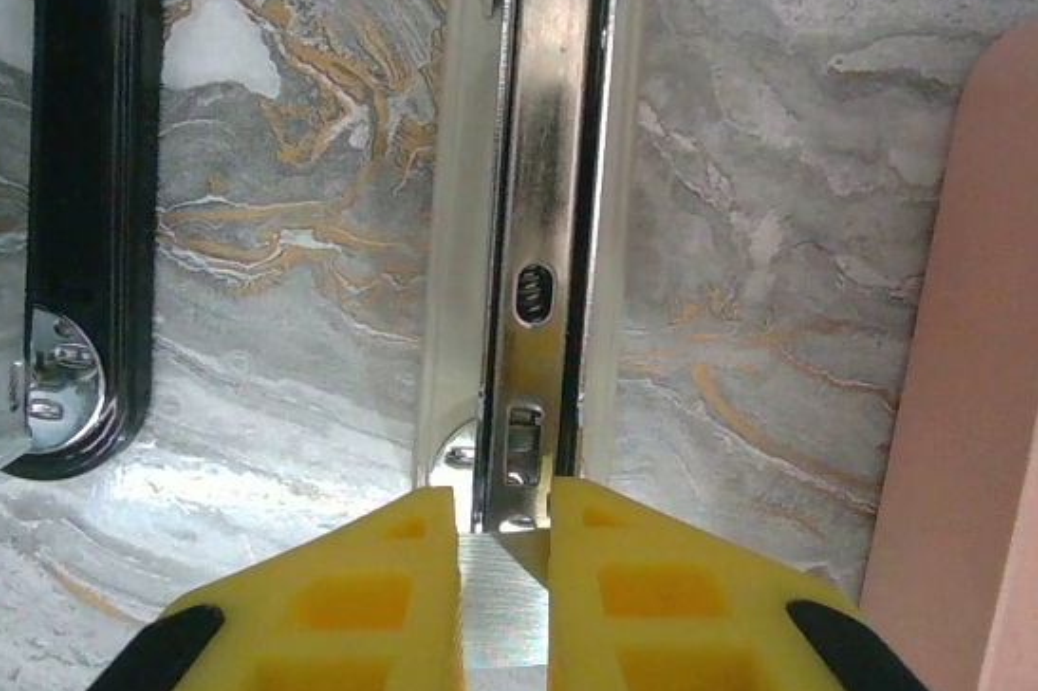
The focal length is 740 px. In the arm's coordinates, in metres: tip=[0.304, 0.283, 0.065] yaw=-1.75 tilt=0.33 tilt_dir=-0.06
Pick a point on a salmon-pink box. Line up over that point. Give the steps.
Salmon-pink box: pixel (1006, 357)
Where the gripper would land: (508, 467)
Error right in the image ≈ 0.071 m
Error up in the image ≈ 0.016 m
Image right, in the arm's axes = (cos(yaw), sin(yaw)) = (cos(-1.75), sin(-1.75)) = (-0.178, -0.984)
Image up, in the arm's axes = (-sin(yaw), cos(yaw)) = (0.984, -0.178)
Move = error right × image right + error up × image up = 0.071 × (-0.178, -0.984) + 0.016 × (0.984, -0.178) = (0.003, -0.073) m
Target = tip + move = (0.304, 0.283) + (0.003, -0.073) = (0.307, 0.210) m
Length of the move = √(0.003² + (-0.073)²) = 0.073 m
Lined up before moving (within 0.02 m)? 0.073 ≥ 0.02, so no
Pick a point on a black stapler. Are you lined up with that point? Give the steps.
Black stapler: pixel (76, 130)
Where the gripper would land: (508, 467)
Error right in the image ≈ -0.073 m
Error up in the image ≈ 0.052 m
Image right, in the arm's axes = (cos(yaw), sin(yaw)) = (cos(-1.75), sin(-1.75)) = (-0.178, -0.984)
Image up, in the arm's axes = (-sin(yaw), cos(yaw)) = (0.984, -0.178)
Move = error right × image right + error up × image up = -0.073 × (-0.178, -0.984) + 0.052 × (0.984, -0.178) = (0.064, 0.063) m
Target = tip + move = (0.304, 0.283) + (0.064, 0.063) = (0.368, 0.346) m
Length of the move = √(0.064² + 0.063²) = 0.090 m
Lined up (within 0.02 m)? 0.090 ≥ 0.02, so no
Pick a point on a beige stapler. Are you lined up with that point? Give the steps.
Beige stapler: pixel (532, 130)
Where the gripper would land: (508, 467)
Error right in the image ≈ 0.004 m
Error up in the image ≈ 0.050 m
Image right, in the arm's axes = (cos(yaw), sin(yaw)) = (cos(-1.75), sin(-1.75)) = (-0.178, -0.984)
Image up, in the arm's axes = (-sin(yaw), cos(yaw)) = (0.984, -0.178)
Move = error right × image right + error up × image up = 0.004 × (-0.178, -0.984) + 0.050 × (0.984, -0.178) = (0.048, -0.013) m
Target = tip + move = (0.304, 0.283) + (0.048, -0.013) = (0.352, 0.270) m
Length of the move = √(0.048² + (-0.013)²) = 0.050 m
Lined up (within 0.02 m)? 0.050 ≥ 0.02, so no
